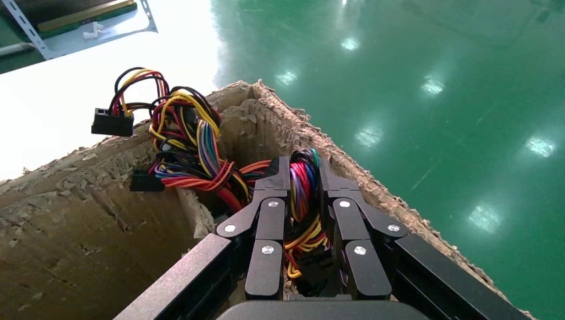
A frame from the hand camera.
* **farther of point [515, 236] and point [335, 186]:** Point [515, 236]
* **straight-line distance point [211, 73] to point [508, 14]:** 7 feet
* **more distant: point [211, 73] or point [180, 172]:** Point [211, 73]
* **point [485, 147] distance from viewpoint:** 5 feet
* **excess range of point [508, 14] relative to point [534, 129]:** 2 feet
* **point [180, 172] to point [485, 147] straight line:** 5 feet
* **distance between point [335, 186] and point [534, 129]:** 6 feet
